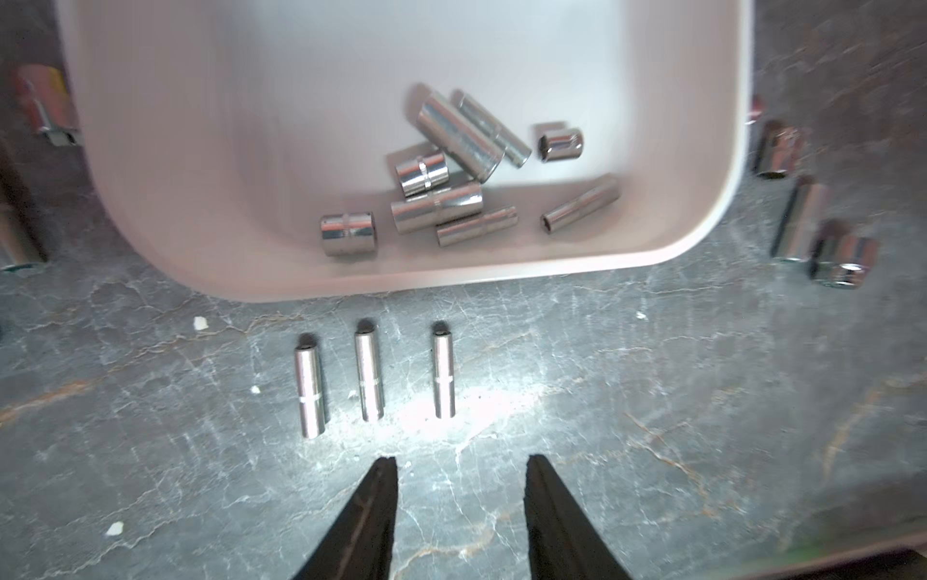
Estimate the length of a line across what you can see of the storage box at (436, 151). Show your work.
Physical size ≈ 24.5 cm
Endpoints: (84, 151), (747, 151)
Apparent size = 747 - 84 = 663 px
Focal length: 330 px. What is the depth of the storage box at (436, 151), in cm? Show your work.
Distance = focal length × physical size / apparent size = 330 × 24.5 / 663 = 12.2 cm
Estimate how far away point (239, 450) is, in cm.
18.3
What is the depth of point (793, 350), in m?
0.232
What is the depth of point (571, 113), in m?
0.186
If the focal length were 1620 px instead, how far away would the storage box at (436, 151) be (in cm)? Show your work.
Distance = focal length × physical size / apparent size = 1620 × 24.5 / 663 = 59.9 cm
